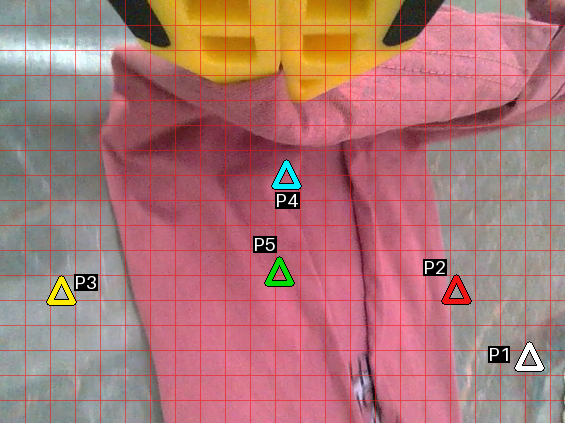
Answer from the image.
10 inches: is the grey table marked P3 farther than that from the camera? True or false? False.
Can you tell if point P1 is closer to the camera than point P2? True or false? False.
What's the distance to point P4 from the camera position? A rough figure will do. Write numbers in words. Seven inches.
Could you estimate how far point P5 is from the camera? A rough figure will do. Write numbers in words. Seven inches.
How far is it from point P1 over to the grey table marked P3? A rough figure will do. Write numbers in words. Seventeen inches.
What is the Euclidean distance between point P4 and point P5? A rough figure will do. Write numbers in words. Two inches.
